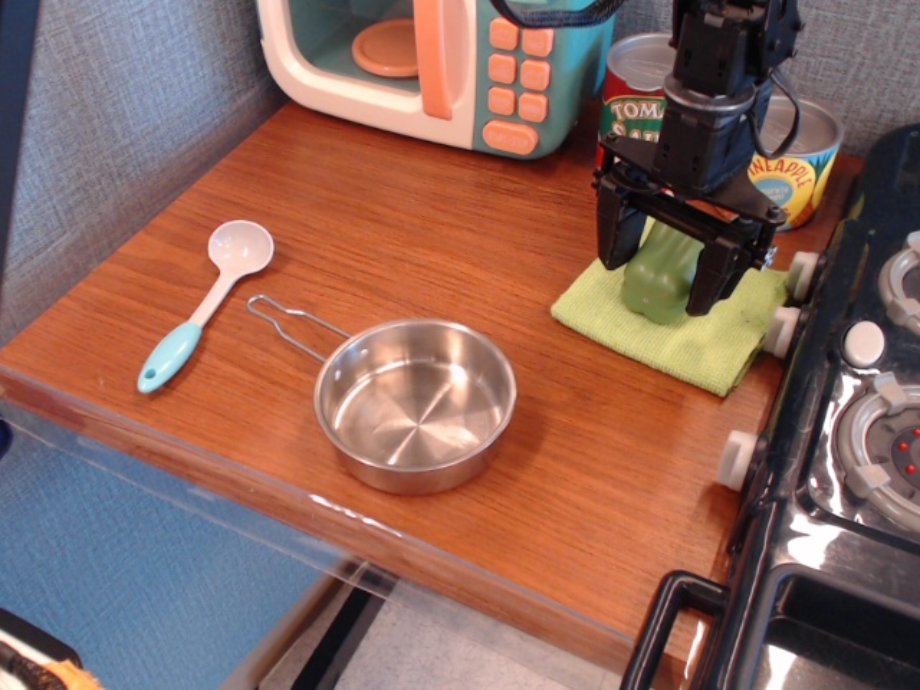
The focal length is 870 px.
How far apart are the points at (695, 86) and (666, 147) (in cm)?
3.4
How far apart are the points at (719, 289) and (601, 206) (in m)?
0.074
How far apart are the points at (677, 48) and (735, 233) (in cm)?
8.8
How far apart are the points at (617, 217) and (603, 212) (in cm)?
0.9
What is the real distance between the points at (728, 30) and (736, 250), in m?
0.099
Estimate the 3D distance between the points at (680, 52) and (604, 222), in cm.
10.1
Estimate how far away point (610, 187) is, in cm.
44.1
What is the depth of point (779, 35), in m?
0.365
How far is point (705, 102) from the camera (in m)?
0.378
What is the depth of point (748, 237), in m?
0.408
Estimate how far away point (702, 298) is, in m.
0.432
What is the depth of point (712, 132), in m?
0.386
